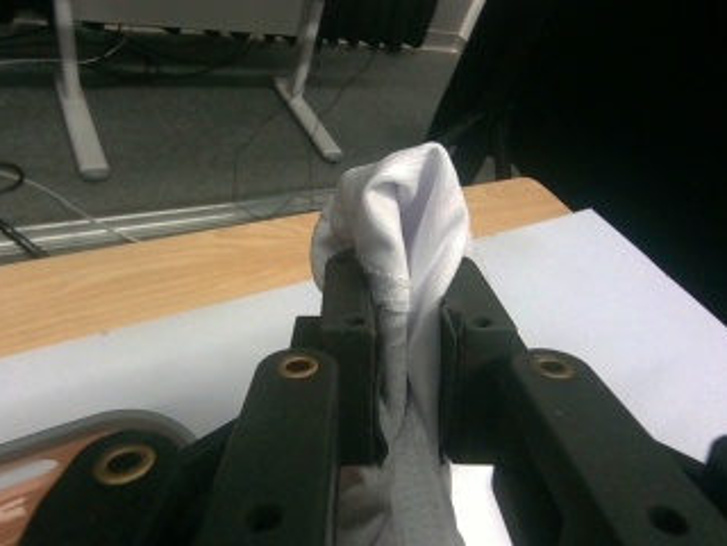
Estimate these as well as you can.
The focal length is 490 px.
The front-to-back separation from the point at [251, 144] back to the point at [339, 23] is 634 mm.
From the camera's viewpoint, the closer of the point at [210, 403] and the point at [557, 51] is the point at [210, 403].
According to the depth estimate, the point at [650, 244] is 1087 mm from the camera.
